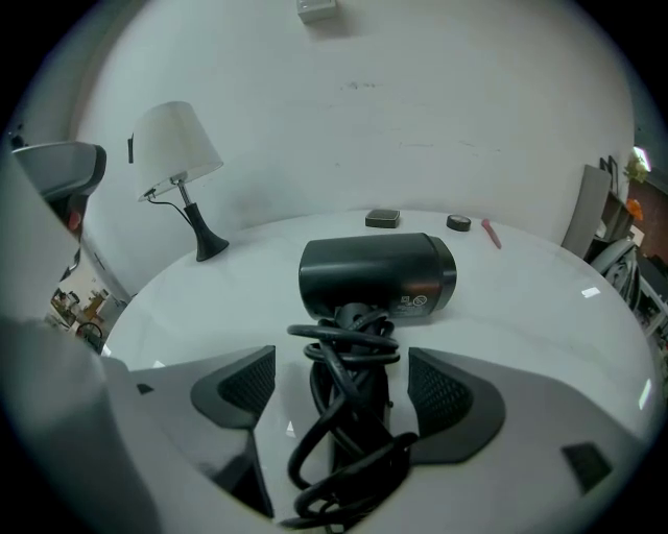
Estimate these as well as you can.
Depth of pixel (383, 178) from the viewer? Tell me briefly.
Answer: Its depth is about 36.5 centimeters.
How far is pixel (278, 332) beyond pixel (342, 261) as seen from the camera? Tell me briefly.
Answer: 3.2 centimeters.
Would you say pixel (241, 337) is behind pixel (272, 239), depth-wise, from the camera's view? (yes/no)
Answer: No.
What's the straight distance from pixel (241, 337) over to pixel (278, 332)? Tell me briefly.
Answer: Close to 4.4 centimeters.
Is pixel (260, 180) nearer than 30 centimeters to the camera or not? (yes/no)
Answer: No.
